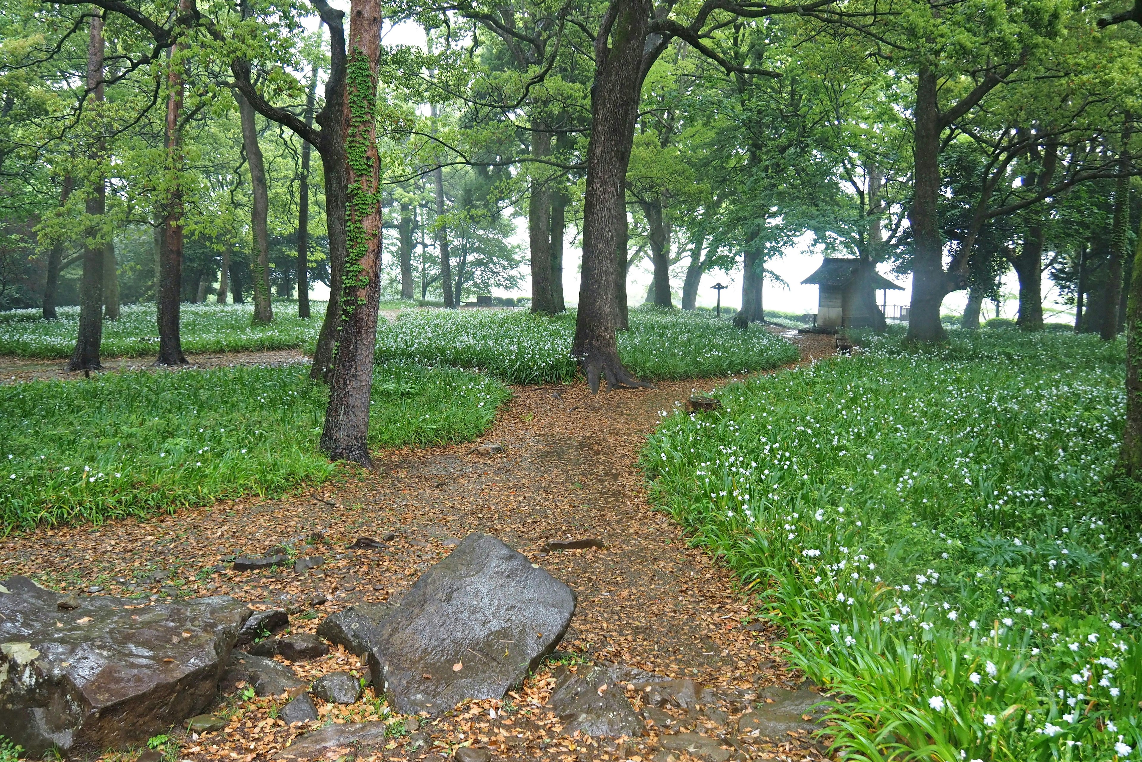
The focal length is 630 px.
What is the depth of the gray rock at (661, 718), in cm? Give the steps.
Endpoints: (642, 709), (673, 724)
Real span ≈ 19.9 cm
Span in pixels = sqrt((673 - 642)^2 + (724 - 709)^2) = 34 px
Depth = focal length * real span / span in pixels = 630 * 19.9 / 34 = 368.7 cm
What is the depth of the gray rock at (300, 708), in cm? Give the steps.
Endpoints: (281, 718), (312, 702)
Real span ≈ 19.6 cm
Span in pixels = sqrt((312 - 281)^2 + (718 - 702)^2) = 35 px
Depth = focal length * real span / span in pixels = 630 * 19.6 / 35 = 352.8 cm
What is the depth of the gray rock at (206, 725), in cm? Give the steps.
Endpoints: (185, 726), (226, 720)
Real span ≈ 22.0 cm
Span in pixels = sqrt((226 - 185)^2 + (726 - 720)^2) = 41 px
Depth = focal length * real span / span in pixels = 630 * 22.0 / 41 = 338.0 cm
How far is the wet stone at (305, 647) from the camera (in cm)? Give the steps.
Endpoints: (277, 650), (326, 643)
Real span ≈ 32.5 cm
Span in pixels = sqrt((326 - 277)^2 + (650 - 643)^2) = 49 px
Depth = focal length * real span / span in pixels = 630 * 32.5 / 49 = 417.9 cm
